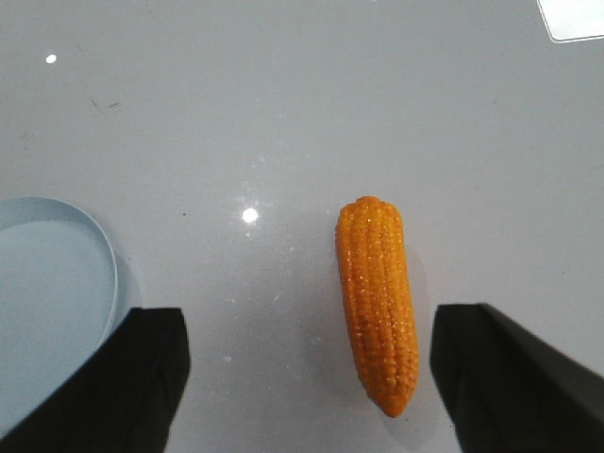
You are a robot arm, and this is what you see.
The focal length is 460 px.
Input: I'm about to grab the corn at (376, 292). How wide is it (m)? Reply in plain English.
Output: My estimate is 0.041 m.
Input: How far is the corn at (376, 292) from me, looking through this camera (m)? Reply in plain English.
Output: The corn at (376, 292) sits about 0.282 m away.
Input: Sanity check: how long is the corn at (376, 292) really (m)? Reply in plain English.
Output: 0.136 m, roughly.
